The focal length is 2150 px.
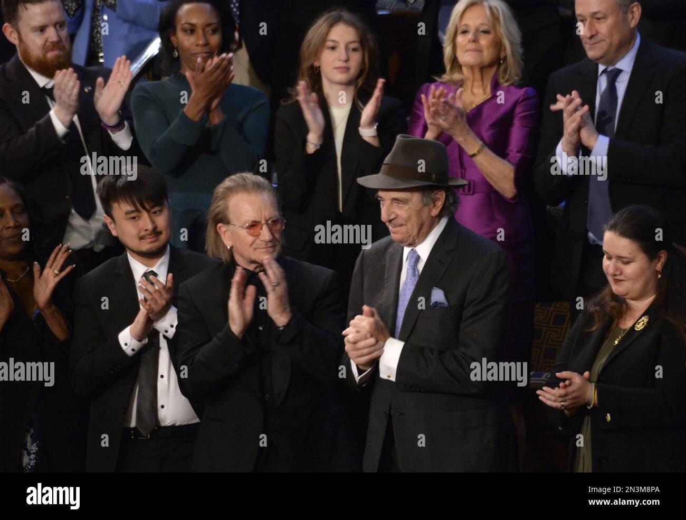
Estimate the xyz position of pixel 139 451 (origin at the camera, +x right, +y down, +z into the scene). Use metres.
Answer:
(-0.85, 0.79, 8.94)

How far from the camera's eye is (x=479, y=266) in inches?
315

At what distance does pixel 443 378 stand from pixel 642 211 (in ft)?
4.51

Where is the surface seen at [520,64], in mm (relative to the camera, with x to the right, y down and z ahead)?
(832, -915, 10086)

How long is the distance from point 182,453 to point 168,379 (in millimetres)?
325

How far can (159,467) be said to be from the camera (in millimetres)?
8844

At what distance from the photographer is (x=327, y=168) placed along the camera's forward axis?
33.5ft

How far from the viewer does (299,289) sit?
28.5 ft

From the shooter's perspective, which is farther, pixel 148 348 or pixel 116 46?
pixel 116 46

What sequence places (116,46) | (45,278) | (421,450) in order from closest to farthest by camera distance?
1. (421,450)
2. (45,278)
3. (116,46)

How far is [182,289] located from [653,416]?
2003 millimetres

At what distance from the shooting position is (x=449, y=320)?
799 cm

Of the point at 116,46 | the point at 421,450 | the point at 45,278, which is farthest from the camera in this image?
the point at 116,46

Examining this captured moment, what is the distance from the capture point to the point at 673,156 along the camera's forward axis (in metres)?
9.48

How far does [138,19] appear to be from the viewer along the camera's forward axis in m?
11.1

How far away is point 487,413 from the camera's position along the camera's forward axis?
7934 mm

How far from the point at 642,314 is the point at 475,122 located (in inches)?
70.2

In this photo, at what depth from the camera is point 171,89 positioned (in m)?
10.5

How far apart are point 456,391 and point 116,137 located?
3.34m

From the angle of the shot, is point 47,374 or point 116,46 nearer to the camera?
point 47,374

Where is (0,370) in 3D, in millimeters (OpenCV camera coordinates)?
(-1490, 482, 9352)

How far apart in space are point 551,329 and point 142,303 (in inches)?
104
